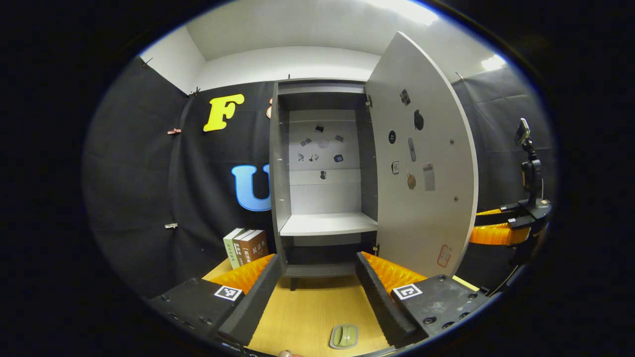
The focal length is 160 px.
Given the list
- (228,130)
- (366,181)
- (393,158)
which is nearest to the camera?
(393,158)

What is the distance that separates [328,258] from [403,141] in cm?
57.5

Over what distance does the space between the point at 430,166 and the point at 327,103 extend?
0.602 m

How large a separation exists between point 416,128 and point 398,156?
0.367ft

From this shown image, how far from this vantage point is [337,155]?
31.54 inches

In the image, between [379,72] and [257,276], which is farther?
[379,72]

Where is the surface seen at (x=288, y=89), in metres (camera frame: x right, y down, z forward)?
(-0.111, -0.415, 0.539)

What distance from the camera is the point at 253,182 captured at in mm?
924

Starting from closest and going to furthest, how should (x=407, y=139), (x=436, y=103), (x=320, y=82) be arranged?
(x=436, y=103) → (x=407, y=139) → (x=320, y=82)

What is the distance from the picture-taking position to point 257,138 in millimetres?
943

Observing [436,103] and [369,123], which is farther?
[369,123]

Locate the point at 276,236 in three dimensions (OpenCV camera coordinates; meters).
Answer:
(-0.135, 0.218, 0.494)

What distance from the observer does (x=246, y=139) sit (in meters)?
0.928

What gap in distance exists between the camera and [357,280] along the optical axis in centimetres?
56.0

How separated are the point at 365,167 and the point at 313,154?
269 millimetres

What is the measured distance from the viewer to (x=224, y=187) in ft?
2.888

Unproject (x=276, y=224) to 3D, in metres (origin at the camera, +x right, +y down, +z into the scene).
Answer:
(-0.129, 0.167, 0.491)

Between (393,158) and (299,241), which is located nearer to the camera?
(393,158)

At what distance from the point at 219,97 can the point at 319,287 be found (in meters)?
1.486

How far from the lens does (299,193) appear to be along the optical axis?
0.791 metres

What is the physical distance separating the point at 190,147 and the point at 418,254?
51.46 inches

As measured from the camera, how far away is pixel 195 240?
0.780 meters

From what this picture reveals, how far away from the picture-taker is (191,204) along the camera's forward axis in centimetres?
80.3
